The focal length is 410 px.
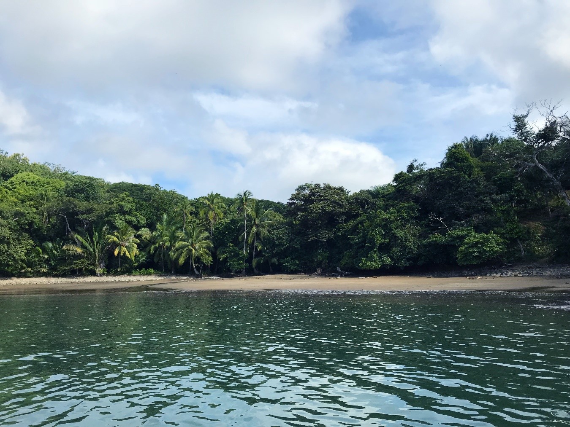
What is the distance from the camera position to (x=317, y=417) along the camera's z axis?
8.16 meters

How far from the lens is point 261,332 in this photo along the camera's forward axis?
1772 centimetres

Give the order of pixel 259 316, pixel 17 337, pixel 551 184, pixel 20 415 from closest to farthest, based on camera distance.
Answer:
pixel 20 415, pixel 17 337, pixel 259 316, pixel 551 184

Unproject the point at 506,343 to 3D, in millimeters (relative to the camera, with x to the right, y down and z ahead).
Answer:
(7603, 4470, 14102)

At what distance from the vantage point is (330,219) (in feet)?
188

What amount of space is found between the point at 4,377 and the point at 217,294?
25.8m

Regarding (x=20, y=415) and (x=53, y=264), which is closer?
(x=20, y=415)

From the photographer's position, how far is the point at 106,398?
966 cm

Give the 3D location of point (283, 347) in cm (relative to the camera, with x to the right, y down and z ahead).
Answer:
(-4, 479, 1465)

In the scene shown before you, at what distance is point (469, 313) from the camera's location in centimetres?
2089

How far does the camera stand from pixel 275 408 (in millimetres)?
8773

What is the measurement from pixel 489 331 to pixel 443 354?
4.31 metres

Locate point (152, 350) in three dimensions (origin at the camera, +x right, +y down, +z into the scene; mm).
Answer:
(-4691, 4878, 14586)

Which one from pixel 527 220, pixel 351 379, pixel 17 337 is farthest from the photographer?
pixel 527 220

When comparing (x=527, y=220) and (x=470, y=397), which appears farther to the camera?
(x=527, y=220)

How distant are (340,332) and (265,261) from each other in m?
44.2

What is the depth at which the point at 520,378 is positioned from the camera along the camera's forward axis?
10352mm

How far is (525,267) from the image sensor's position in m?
39.4

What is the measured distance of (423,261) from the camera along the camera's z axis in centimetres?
4516

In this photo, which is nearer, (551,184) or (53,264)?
(551,184)

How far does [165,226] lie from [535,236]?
46686 mm

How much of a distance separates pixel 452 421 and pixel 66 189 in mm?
66638

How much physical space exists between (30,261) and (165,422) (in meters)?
56.1
